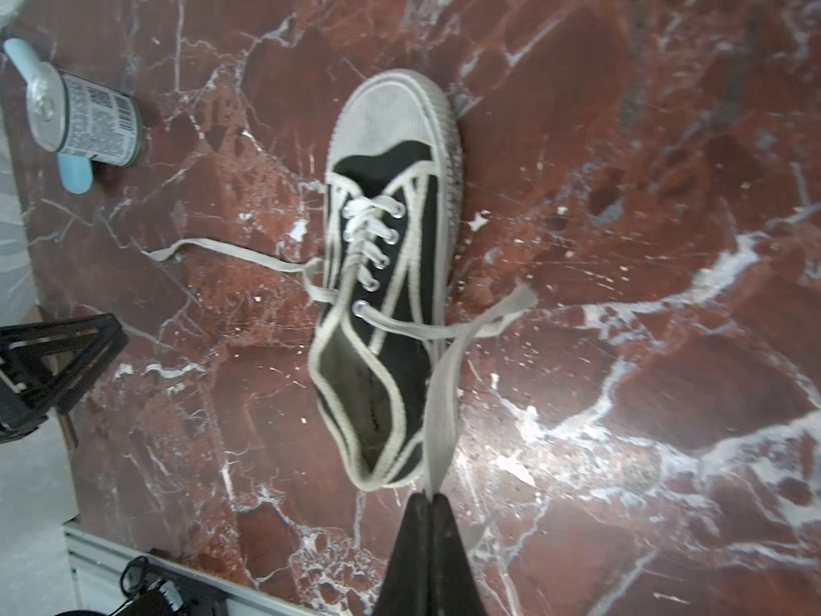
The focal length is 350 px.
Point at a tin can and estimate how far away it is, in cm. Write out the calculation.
Location: (85, 122)
Endpoints: (68, 154), (97, 83)
Size in pixels = sqrt((97 - 68)**2 + (154 - 83)**2) = 77 px
Real size ~ 7.2 cm
Distance = focal length * real size / size in pixels = 350 * 7.2 / 77 = 32.7 cm
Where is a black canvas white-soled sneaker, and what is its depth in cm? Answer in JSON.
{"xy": [383, 362], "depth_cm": 18.9}
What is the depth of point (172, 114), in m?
0.351
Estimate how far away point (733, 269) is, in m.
0.176
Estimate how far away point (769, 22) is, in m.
0.162
